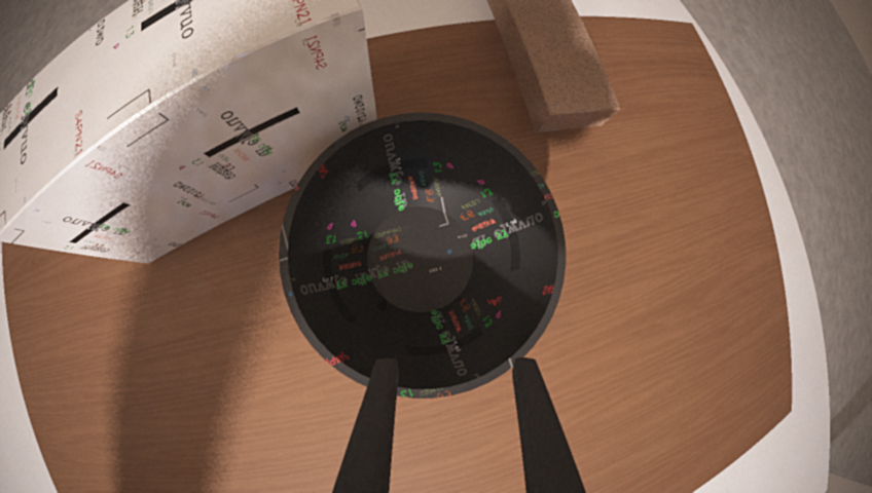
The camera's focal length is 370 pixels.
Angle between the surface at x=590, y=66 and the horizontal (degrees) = 0
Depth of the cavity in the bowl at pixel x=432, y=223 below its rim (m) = 0.05
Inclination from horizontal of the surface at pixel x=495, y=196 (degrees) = 55
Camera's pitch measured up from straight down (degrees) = 8
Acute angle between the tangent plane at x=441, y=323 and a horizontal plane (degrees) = 50
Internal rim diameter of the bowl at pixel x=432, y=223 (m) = 0.12
